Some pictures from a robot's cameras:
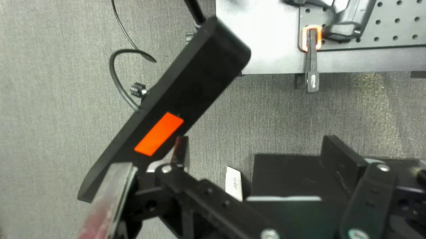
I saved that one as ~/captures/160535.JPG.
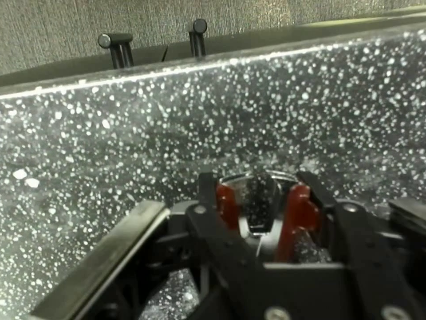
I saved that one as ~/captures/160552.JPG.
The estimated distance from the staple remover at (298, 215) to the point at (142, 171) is 0.08 meters.
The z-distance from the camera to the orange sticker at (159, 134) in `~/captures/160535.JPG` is 0.17 meters.
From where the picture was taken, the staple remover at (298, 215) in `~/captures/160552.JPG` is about 0.15 meters away.
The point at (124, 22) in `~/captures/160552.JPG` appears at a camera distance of 0.89 meters.
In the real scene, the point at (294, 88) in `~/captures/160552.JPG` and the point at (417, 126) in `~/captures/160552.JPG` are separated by 0.07 meters, point to point.
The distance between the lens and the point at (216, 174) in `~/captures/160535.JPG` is 1.36 meters.
